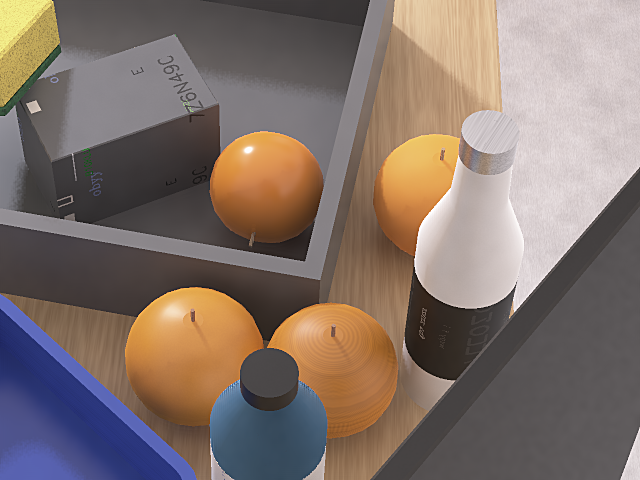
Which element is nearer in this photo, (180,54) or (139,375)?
(139,375)

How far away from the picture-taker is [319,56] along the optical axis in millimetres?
1166

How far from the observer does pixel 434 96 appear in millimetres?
1149

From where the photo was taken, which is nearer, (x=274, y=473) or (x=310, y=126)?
(x=274, y=473)

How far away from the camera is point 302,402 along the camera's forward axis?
0.83m

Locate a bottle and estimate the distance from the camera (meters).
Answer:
(268, 423), 0.818 meters

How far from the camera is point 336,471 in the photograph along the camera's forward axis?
95.9 centimetres

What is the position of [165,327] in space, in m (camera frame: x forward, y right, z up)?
(0.928, -0.090, -0.051)

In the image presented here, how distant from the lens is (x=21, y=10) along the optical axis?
1.04 metres

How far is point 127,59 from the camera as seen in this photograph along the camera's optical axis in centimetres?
105.4

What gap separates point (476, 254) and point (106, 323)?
273mm

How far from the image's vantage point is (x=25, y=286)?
3.346ft

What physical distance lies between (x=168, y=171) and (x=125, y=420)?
0.683ft

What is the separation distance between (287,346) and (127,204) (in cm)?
19.4

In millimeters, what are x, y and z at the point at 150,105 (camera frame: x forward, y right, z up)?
(1030, -110, 87)

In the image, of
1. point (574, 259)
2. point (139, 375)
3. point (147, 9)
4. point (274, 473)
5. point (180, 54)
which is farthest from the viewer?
point (147, 9)

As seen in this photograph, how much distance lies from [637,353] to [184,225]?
500mm

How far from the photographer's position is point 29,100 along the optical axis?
3.377ft
